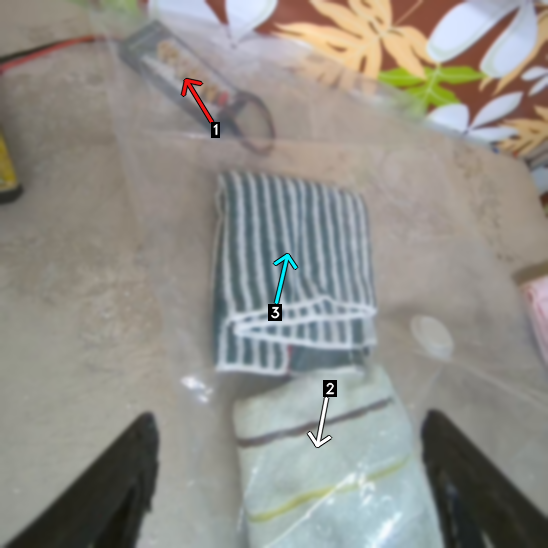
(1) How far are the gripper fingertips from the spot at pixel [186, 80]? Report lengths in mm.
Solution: 402 mm
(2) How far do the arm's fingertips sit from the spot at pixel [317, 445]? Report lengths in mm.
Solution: 235 mm
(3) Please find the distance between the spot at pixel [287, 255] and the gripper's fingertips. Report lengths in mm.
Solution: 256 mm
